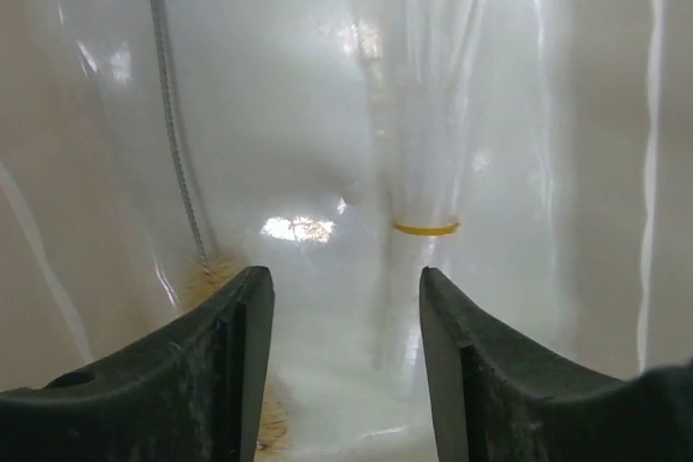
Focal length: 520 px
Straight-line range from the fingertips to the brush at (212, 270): 6.6 cm.
